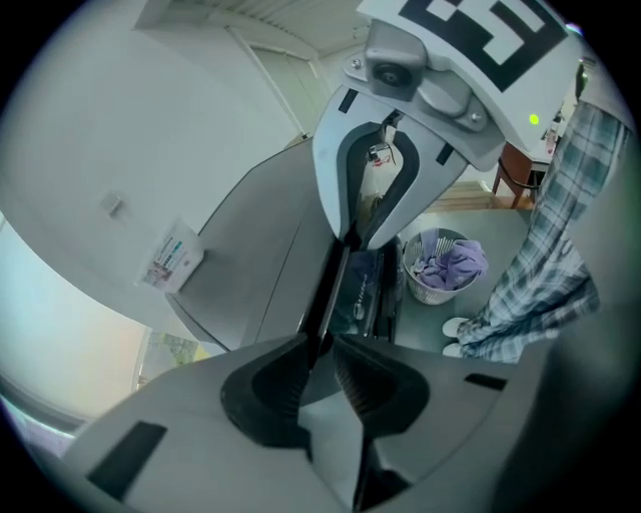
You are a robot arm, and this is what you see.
The distance between the camera and point (337, 237) comes out to 14.3 cm.
By my estimate, the top panel located at (337, 271) is 13.9 cm from the camera.
The top panel located at (337, 271) lies at a distance from point (268, 323) of about 8.0 cm.
Of point (372, 240) and point (208, 221), the more remote from the camera is point (208, 221).
The estimated distance from point (372, 240) to point (208, 221) is 52.7 cm.
